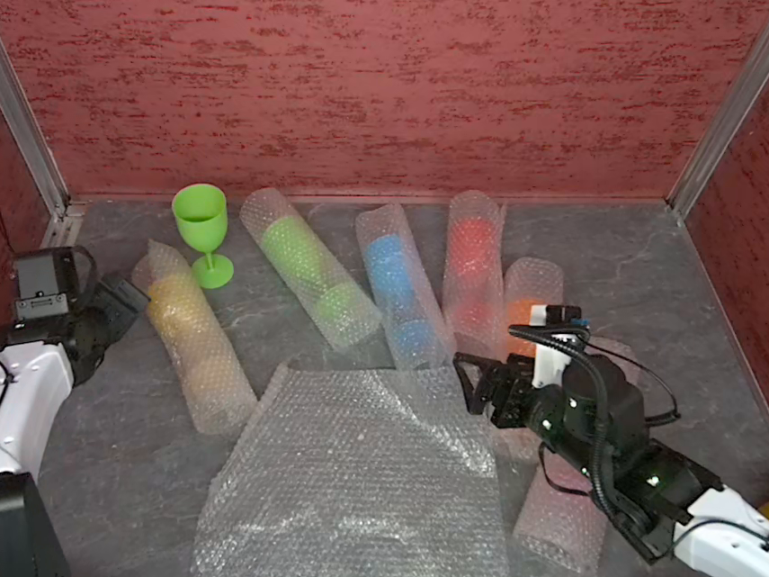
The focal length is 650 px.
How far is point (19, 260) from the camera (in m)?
0.67
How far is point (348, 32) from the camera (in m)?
0.99
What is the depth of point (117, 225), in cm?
119.5
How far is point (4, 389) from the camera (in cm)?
54.0
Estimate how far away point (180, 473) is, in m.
0.90
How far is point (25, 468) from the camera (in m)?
0.48
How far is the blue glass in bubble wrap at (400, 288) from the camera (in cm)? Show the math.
Actual size ≈ 10.4 cm
Opposite edges: (370, 300), (431, 277)
Size in the image = √((431 - 370)² + (300 - 277)²) = 65 px
Depth = focal length · actual size / size in the image = 650 · 10.4 / 65 = 104.0 cm
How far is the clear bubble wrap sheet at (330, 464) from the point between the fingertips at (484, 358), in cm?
27.0
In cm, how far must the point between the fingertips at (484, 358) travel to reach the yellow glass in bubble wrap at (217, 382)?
36.2
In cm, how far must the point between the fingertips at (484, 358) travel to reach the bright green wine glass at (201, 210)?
50.8
